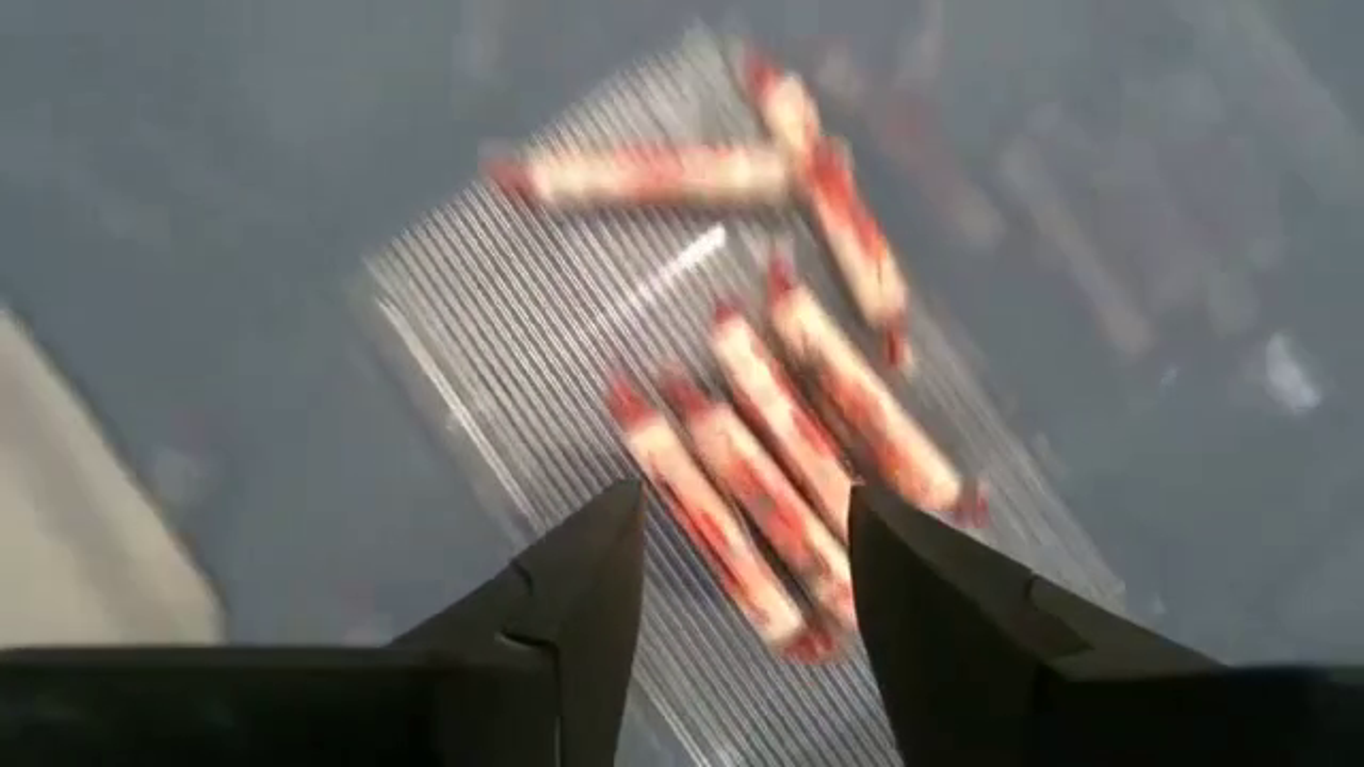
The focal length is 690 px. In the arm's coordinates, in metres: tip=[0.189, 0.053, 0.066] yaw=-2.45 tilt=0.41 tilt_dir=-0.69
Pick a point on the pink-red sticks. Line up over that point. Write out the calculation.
Pink-red sticks: pixel (793, 435)
Going straight down, the gripper lands at: (750, 472)
Offset right in the image ≈ 0.011 m
Offset up in the image ≈ 0.009 m
Image right, in the arm's axes = (cos(yaw), sin(yaw)) = (cos(-2.45), sin(-2.45)) = (-0.770, -0.638)
Image up, in the arm's axes = (-sin(yaw), cos(yaw)) = (0.638, -0.770)
Move = offset right * image right + offset up * image up = 0.011 * (-0.770, -0.638) + 0.009 * (0.638, -0.770) = (-0.003, -0.014) m
Goal = tip + move = (0.189, 0.053) + (-0.003, -0.014) = (0.186, 0.039) m
Distance to move = sqrt((-0.003)^2 + (-0.014)^2) = 0.014 m
Lined up before the move (within 0.02 m)? 0.014 < 0.02, so yes
